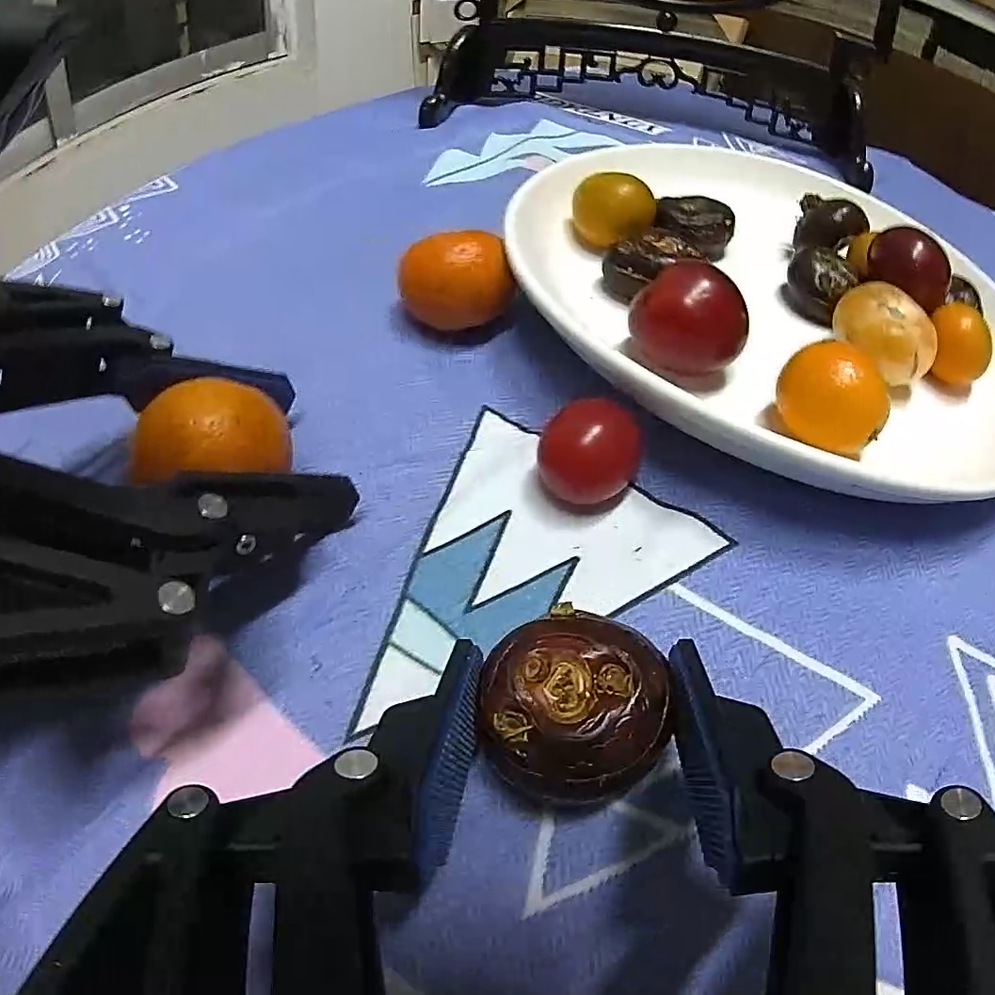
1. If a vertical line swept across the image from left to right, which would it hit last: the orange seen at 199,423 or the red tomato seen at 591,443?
the red tomato
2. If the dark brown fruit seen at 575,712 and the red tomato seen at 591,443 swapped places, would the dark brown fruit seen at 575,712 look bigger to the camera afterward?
no
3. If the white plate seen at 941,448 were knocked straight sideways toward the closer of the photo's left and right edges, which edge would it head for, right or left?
right
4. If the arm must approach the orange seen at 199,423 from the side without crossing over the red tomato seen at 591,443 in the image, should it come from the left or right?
left
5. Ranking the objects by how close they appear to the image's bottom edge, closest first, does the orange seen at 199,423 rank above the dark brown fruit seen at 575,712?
no
